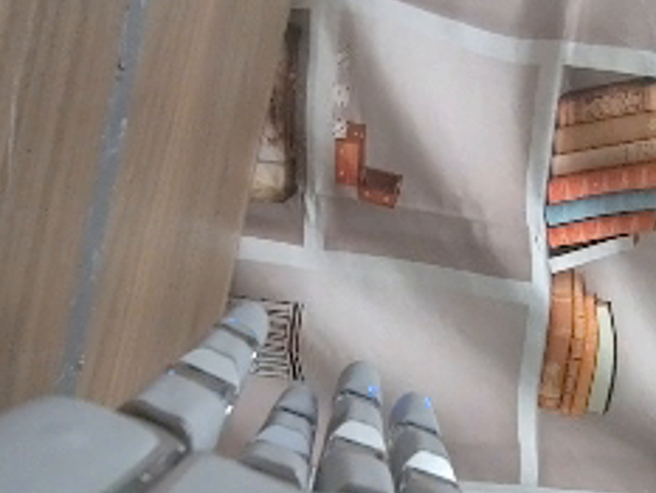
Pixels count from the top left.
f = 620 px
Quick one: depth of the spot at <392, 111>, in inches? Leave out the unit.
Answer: 20.8
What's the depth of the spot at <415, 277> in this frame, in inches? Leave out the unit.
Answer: 21.0
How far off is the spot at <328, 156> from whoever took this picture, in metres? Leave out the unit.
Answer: 0.536
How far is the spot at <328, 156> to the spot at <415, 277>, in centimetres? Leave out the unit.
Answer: 11.6
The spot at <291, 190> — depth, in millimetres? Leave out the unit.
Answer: 544
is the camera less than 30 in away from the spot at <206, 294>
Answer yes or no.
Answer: Yes.
